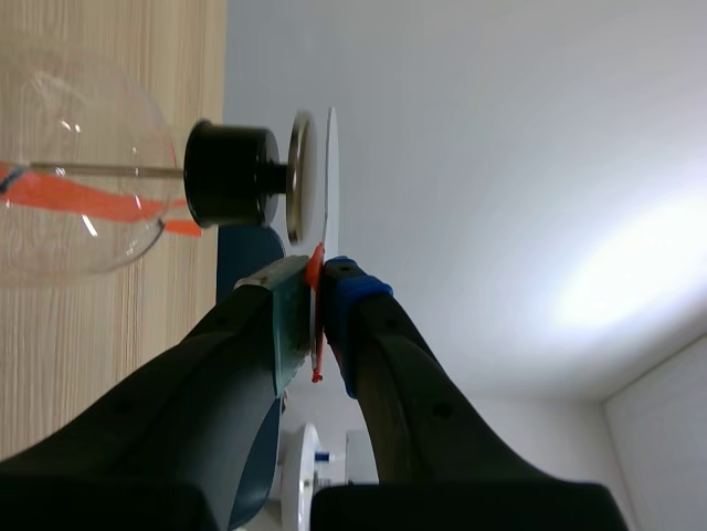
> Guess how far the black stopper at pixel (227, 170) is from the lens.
5.6 inches.
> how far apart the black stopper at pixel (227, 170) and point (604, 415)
119.8 inches.
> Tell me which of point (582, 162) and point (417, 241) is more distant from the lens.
Point (417, 241).
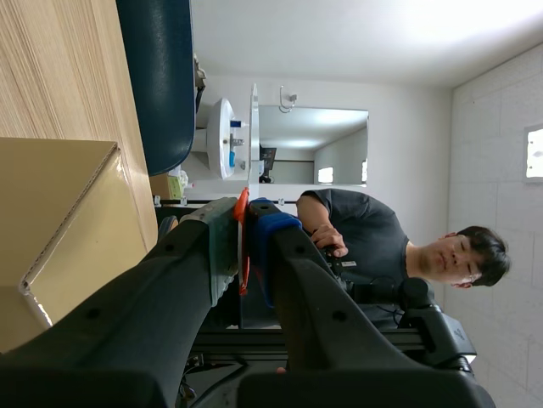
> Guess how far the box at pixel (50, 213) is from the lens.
5.3 inches.
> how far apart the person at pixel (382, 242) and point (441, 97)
81.0 inches.
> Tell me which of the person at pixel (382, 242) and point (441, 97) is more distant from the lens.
Point (441, 97).
